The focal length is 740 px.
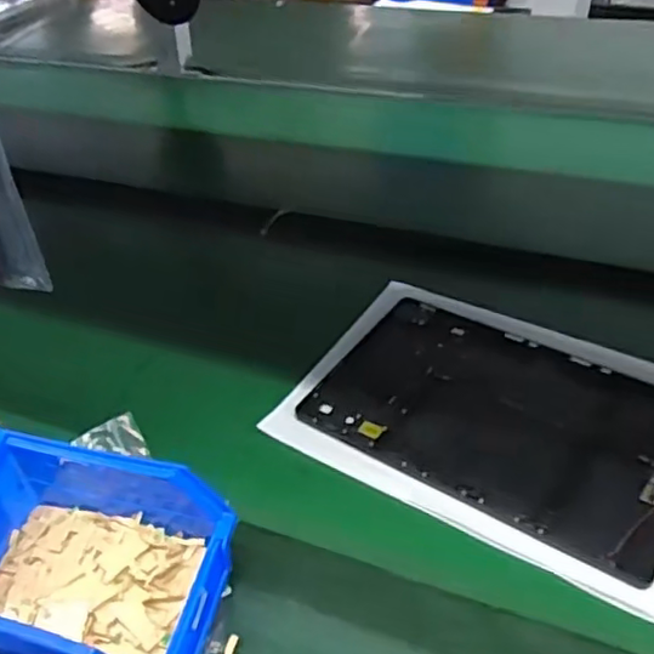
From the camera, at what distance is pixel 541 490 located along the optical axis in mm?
465

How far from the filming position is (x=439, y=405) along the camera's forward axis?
52.5 centimetres

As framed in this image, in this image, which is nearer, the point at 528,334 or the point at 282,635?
the point at 282,635

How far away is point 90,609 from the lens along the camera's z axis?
37.4 centimetres

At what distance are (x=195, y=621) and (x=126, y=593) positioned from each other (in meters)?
0.045

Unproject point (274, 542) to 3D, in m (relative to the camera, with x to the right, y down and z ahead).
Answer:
(-0.032, 0.130, 0.438)

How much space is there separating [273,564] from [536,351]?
264mm

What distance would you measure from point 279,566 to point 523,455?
0.177 metres

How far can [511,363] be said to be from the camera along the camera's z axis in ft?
1.829

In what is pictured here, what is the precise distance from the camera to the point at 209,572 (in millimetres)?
378

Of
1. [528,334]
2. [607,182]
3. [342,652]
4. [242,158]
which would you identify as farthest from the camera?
[242,158]

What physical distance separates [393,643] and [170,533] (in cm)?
13.6

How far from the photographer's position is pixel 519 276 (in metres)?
1.224

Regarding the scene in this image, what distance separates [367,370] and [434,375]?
0.049 meters

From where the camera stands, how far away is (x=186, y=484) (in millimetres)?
385

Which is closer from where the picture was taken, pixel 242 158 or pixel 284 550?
pixel 284 550

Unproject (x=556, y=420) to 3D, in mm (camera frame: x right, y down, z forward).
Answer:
(153, 64, 512)

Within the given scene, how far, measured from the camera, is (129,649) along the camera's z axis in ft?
1.199

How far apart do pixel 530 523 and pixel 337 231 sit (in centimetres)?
87.4

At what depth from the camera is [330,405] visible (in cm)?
52.5

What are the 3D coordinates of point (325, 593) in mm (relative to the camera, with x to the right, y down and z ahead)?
(-1, 150, 411)

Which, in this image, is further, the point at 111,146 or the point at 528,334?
the point at 111,146

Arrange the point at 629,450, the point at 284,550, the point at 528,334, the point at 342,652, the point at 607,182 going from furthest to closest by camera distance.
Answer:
the point at 607,182 > the point at 528,334 > the point at 629,450 > the point at 284,550 > the point at 342,652
